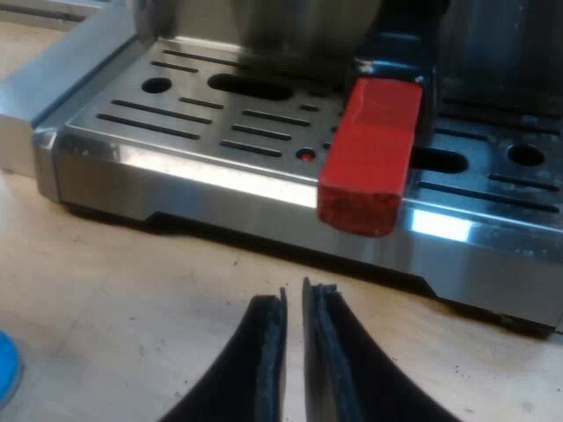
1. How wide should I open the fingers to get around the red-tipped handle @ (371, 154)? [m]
~0.022 m.
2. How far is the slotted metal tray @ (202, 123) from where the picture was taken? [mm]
~314 mm.
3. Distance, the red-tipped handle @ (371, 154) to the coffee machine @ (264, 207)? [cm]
~14.2 cm.
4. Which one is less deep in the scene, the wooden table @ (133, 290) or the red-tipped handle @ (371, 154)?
The red-tipped handle.
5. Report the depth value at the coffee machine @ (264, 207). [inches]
~10.9 in.
